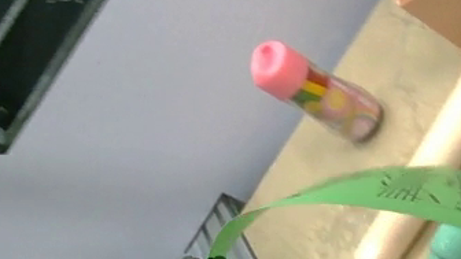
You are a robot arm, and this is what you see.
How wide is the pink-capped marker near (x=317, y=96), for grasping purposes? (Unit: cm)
3.7cm.
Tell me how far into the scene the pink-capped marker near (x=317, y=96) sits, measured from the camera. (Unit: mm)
516mm.
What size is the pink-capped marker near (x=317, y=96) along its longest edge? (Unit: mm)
136mm.
